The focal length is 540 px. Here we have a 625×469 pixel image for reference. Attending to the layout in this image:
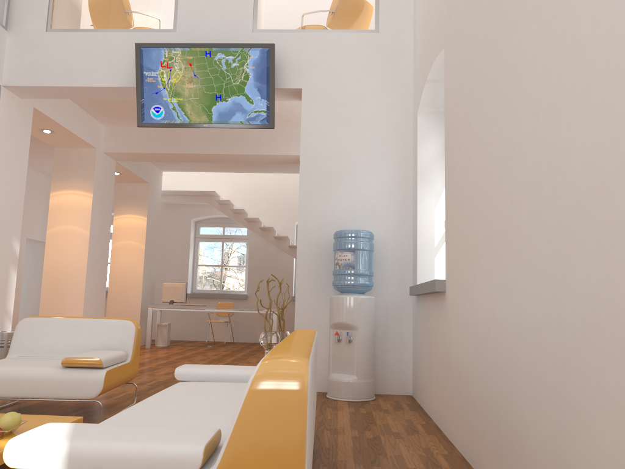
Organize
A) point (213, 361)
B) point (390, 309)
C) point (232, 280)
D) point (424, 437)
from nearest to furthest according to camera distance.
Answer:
point (424, 437) → point (390, 309) → point (213, 361) → point (232, 280)

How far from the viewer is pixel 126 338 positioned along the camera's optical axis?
4121 mm

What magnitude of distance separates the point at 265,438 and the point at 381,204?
13.4 feet

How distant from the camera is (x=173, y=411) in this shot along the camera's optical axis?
2.16 metres

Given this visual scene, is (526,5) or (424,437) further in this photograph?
(424,437)

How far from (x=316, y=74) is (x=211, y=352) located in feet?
17.0

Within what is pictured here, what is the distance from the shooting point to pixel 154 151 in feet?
26.4

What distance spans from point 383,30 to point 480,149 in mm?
3247

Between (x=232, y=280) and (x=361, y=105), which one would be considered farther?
(x=232, y=280)

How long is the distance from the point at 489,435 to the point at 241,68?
4.13 m

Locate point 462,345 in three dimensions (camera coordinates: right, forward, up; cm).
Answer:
(85, 306, -63)

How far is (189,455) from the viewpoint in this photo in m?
1.41

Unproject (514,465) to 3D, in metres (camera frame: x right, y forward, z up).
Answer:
(0.80, 2.13, -0.91)

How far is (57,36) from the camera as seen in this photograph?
5.71 metres

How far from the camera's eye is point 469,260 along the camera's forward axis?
294 cm

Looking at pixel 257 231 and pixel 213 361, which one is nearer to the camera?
pixel 213 361

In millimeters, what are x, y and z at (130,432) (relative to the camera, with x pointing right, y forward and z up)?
(-521, 1553, -566)

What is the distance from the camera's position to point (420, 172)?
5.02 meters

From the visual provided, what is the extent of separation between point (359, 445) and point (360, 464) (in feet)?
1.26

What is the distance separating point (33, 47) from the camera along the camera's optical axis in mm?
5701

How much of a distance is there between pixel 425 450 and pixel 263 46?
394cm

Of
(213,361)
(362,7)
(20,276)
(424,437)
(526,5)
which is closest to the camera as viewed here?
(526,5)

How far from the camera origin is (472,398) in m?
2.82
